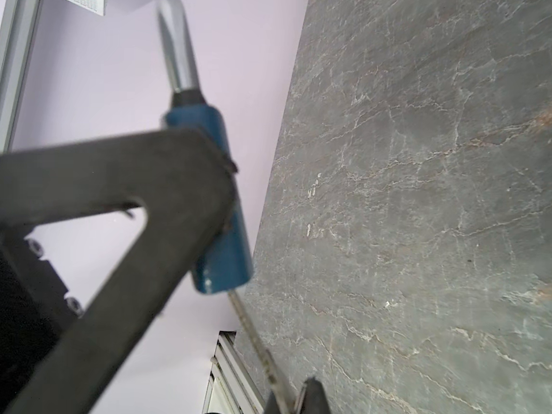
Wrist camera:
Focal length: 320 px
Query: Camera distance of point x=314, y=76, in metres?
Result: 0.49 m
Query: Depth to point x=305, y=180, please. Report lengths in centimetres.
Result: 45 cm
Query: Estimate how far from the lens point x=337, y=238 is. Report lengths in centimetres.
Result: 36 cm
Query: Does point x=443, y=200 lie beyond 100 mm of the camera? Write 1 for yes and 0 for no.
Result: 1
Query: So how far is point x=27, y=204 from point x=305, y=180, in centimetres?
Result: 41 cm
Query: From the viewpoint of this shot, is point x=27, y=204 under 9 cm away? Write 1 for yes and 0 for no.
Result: 1
